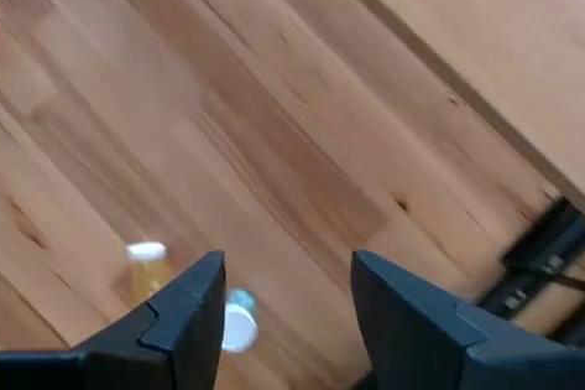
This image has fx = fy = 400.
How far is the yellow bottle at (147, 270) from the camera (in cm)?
32.4
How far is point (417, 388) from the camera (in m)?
0.073
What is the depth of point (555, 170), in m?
0.166
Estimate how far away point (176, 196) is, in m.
0.320
